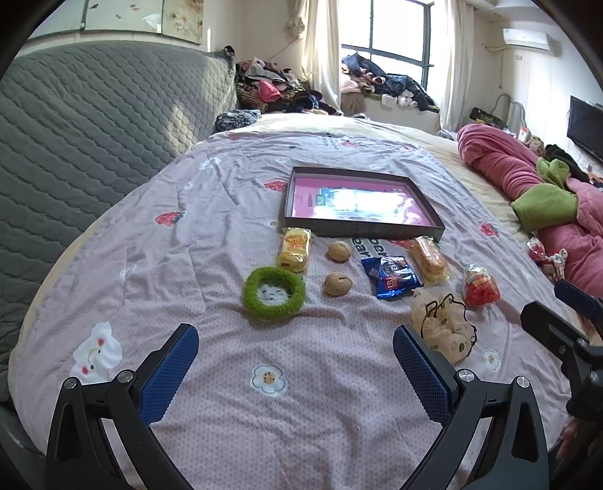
Which direction in the image, down or up, should the dark shallow box seen at (329, 201) be moved toward the green fuzzy hair scrunchie?
down
Which way does the green fuzzy hair scrunchie need to move relative to the camera to reach the dark shallow box seen at (329, 201), farther or closer?
farther
Is the green fuzzy hair scrunchie less than 0.2 m wide from edge to edge? Write 1 for yes and 0 for no.
1
